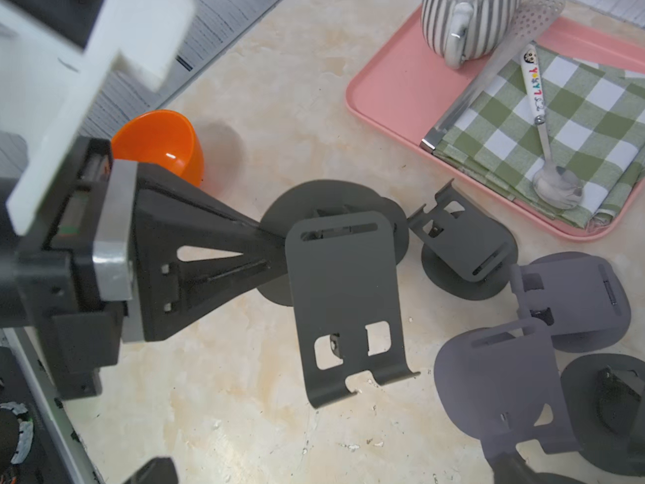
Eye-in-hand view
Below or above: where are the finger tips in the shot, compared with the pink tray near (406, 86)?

below

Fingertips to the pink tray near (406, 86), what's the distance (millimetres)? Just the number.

401

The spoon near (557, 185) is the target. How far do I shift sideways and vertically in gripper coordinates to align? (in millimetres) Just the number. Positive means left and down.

[-196, -22]

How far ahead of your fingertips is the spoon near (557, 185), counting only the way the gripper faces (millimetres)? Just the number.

238

